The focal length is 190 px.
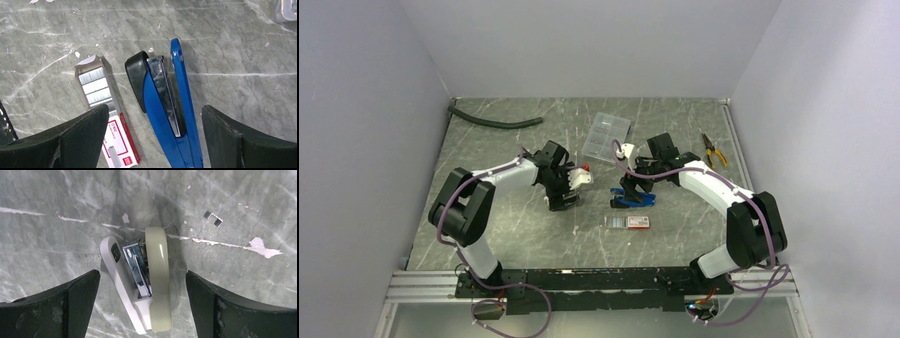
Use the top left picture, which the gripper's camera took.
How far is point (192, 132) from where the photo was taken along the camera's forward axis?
19.5cm

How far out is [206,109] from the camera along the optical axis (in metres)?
0.13

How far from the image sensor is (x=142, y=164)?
24.4cm

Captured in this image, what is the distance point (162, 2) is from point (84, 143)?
0.18 meters

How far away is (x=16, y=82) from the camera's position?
26.5cm

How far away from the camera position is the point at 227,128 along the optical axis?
0.09 m

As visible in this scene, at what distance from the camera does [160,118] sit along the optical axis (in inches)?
8.07

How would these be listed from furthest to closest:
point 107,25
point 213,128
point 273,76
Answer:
1. point 107,25
2. point 273,76
3. point 213,128

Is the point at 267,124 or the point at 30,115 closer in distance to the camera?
the point at 267,124

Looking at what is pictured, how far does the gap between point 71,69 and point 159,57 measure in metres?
0.12

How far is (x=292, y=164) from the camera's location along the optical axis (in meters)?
0.05

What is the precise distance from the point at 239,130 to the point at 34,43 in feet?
0.87

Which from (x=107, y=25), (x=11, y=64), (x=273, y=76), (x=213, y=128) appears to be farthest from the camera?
(x=11, y=64)

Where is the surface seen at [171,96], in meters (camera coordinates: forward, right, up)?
(0.206, 0.026, -0.014)

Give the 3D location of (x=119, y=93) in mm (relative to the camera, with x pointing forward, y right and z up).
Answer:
(239, -36, -12)

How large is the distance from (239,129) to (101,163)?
0.708 feet

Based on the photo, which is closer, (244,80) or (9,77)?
(244,80)

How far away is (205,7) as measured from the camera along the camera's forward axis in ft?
0.68

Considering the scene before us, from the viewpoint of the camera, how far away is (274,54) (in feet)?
0.65

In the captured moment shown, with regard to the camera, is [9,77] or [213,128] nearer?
[213,128]

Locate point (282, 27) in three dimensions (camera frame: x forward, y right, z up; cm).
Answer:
(19.4, 14.7, 6.2)

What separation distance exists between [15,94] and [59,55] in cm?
8.7

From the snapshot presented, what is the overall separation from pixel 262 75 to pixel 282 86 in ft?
0.09
